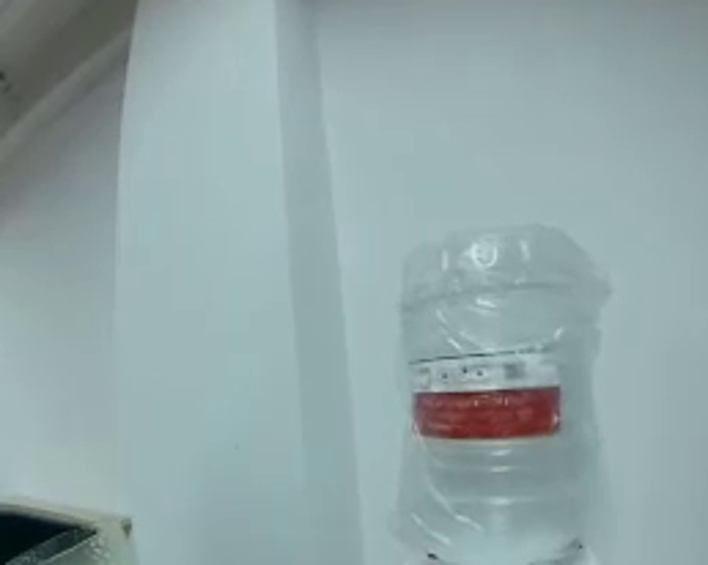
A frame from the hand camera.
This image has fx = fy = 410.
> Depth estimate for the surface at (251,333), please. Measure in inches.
32.0 in
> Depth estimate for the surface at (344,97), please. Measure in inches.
44.3 in
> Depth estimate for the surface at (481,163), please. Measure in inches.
37.3 in
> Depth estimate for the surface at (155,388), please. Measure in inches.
34.7 in
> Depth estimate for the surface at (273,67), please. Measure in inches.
37.9 in
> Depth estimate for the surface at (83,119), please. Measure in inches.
62.4 in
